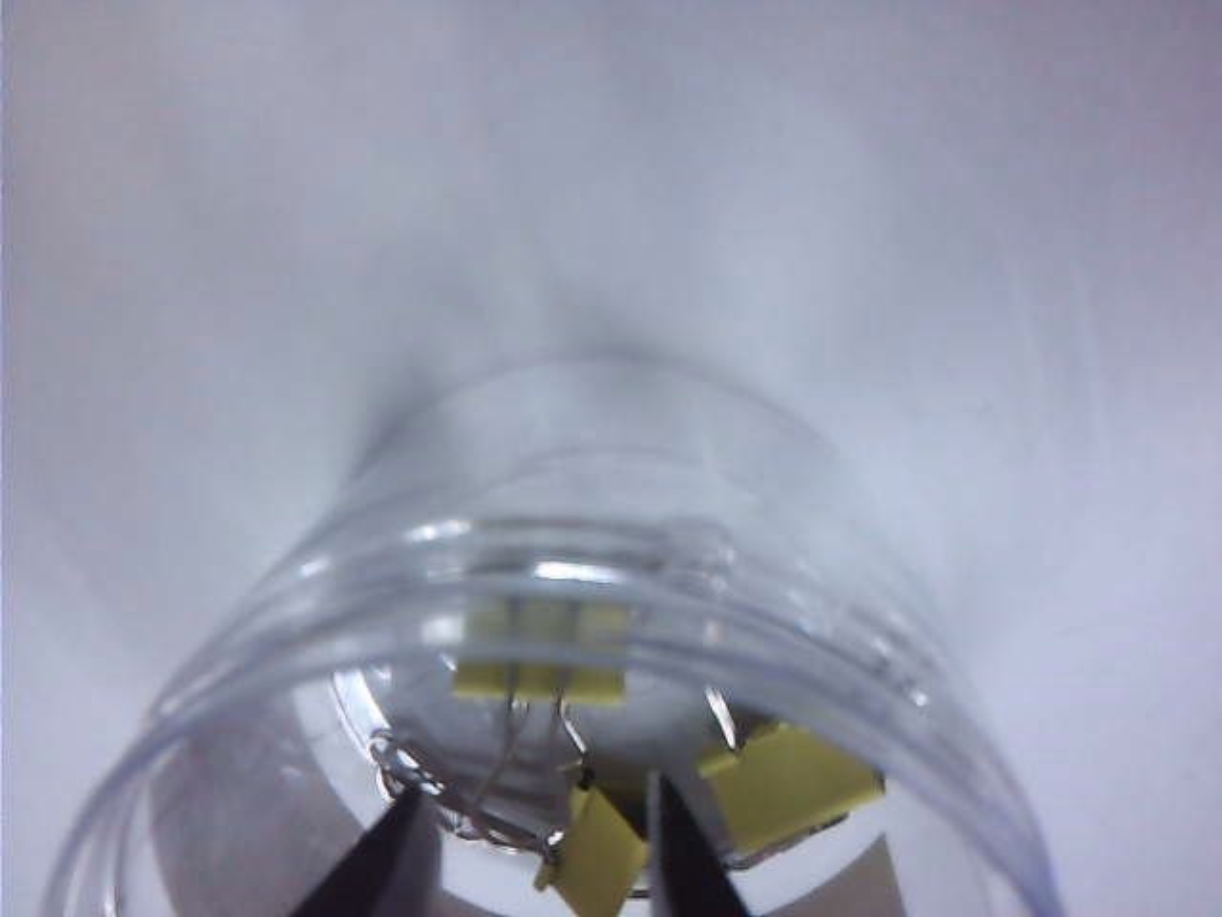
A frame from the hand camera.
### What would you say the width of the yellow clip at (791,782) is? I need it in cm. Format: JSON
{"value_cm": 2.2}

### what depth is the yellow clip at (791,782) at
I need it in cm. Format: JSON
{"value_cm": 13.9}

